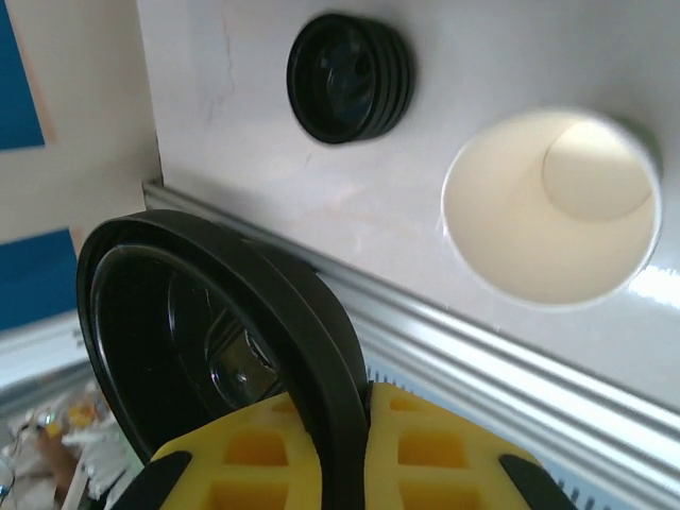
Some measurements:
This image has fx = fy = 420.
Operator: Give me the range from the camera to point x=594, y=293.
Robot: around 172 mm
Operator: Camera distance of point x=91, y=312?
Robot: around 108 mm
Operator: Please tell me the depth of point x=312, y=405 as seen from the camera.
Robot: around 69 mm
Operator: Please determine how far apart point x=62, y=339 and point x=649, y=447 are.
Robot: around 496 mm
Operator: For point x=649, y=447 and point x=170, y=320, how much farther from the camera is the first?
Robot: around 158 mm
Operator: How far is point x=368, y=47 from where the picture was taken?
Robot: around 271 mm
